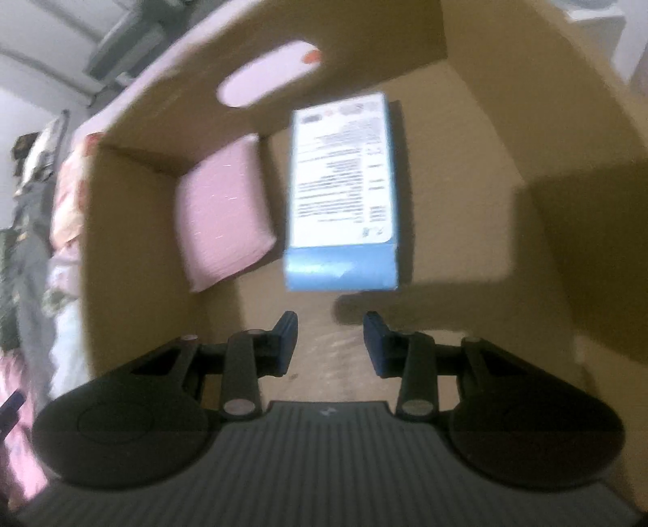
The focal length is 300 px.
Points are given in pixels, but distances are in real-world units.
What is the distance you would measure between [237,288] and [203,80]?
158 millimetres

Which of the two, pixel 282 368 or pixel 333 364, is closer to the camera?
pixel 282 368

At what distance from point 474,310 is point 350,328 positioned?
80 mm

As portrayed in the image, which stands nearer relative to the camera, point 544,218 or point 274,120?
point 544,218

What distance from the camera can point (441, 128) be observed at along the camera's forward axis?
0.189 meters

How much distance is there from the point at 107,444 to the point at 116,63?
80.34 inches

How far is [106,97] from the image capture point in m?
1.653

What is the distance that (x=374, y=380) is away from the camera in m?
0.182

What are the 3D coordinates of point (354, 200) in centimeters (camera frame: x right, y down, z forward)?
(1.4, -2.8, 17.1)

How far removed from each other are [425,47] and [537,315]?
0.197m

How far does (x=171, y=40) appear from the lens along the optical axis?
1258mm

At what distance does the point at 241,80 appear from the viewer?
197mm

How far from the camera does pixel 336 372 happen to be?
0.629ft

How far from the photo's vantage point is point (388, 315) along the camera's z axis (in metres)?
0.185

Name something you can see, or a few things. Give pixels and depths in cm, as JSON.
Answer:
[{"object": "blue-and-white box", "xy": [342, 195], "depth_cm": 17.4}, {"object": "pink cushion", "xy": [223, 211], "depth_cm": 22.7}, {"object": "cardboard carton", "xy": [567, 227], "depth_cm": 12.4}]

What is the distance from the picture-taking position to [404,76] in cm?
20.4

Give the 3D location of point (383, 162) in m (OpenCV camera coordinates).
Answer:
(0.031, -0.051, 0.168)

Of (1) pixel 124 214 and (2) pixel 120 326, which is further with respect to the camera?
(1) pixel 124 214
